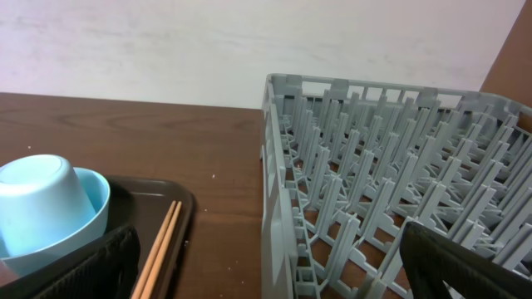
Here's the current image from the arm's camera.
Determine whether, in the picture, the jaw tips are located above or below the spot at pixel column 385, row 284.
In the picture, the jaw tips are above the spot at pixel column 385, row 284.
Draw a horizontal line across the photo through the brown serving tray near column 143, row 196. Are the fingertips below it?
Yes.
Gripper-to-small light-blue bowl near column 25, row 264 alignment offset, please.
Slide 18.7 cm to the left and 9.8 cm down.
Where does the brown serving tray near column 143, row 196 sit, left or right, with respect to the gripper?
Looks like left.
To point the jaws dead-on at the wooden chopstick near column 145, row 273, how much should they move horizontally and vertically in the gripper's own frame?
Aligning the claw with the wooden chopstick near column 145, row 273 in the gripper's frame takes 10.9 cm to the left and 13.5 cm down.
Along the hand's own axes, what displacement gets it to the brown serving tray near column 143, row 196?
The hand-frame displacement from the fingertips to the brown serving tray near column 143, row 196 is 15.4 cm to the left, 12.6 cm down and 21.3 cm forward.
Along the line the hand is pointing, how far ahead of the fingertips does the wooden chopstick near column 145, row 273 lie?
10.3 cm forward.
